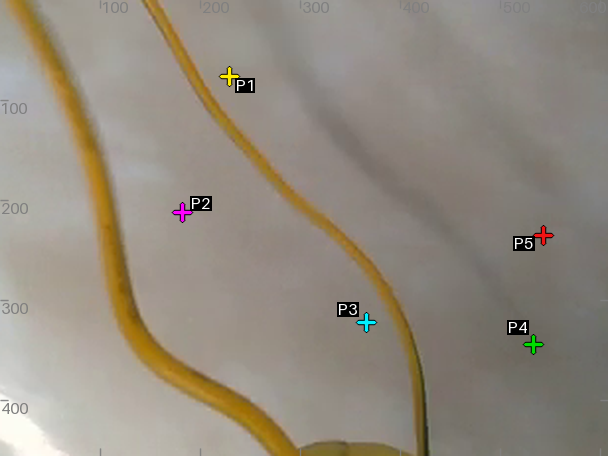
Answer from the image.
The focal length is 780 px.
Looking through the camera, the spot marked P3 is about fifteen centimetres away.
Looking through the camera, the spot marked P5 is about fifteen centimetres away.
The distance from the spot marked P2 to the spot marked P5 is seven centimetres.
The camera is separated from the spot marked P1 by fourteen centimetres.
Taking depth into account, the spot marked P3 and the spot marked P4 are three centimetres apart.
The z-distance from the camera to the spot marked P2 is fourteen centimetres.
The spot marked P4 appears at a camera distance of fifteen centimetres.
